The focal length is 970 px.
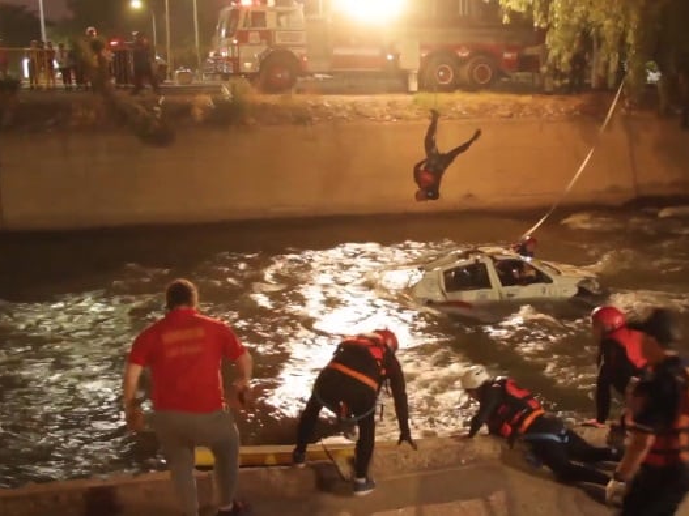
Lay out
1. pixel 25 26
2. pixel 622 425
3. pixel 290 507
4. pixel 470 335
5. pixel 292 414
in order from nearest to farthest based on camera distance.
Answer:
pixel 622 425 < pixel 290 507 < pixel 292 414 < pixel 470 335 < pixel 25 26

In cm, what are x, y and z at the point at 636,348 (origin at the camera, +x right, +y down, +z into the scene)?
(210, 65, 697)

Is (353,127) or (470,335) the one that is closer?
(470,335)

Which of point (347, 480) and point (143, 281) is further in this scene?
point (143, 281)

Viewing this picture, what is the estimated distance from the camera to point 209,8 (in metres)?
68.6

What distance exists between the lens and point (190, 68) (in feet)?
136

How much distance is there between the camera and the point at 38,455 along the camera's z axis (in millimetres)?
10902

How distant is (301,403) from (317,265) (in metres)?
8.54

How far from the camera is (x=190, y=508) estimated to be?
5793mm

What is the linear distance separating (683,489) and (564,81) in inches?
1025

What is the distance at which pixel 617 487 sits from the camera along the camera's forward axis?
5.42 m

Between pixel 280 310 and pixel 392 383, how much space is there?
10.3 m

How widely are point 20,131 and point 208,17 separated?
46.1m

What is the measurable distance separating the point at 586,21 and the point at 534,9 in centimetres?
137

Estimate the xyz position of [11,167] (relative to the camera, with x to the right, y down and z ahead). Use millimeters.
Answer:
(-8230, -2227, 23809)

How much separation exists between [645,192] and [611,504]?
2273 centimetres

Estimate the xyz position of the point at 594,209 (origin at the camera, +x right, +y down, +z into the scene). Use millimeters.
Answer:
(6850, -1327, 26588)

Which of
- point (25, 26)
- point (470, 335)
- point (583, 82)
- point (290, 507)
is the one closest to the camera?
point (290, 507)

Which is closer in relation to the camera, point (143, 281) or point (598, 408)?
point (598, 408)

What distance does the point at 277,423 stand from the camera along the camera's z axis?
38.0 feet

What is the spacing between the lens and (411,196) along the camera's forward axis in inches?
1025

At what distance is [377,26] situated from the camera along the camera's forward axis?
2812 centimetres

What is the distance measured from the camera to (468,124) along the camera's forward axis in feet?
85.6
